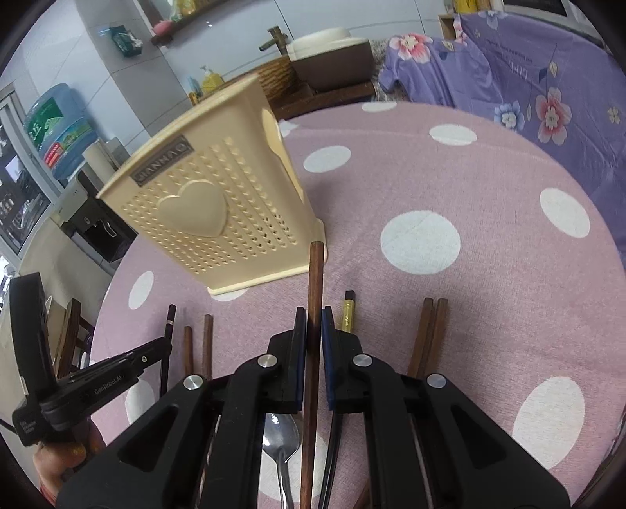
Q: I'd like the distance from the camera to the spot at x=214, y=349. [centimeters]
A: 19.3 centimeters
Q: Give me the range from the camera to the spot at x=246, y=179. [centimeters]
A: 13.4 centimeters
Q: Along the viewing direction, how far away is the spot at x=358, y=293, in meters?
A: 0.181 meters
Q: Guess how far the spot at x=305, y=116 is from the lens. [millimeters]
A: 457 millimeters
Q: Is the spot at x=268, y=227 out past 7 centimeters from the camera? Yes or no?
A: yes
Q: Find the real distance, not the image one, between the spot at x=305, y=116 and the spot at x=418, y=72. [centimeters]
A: 34.9 centimeters
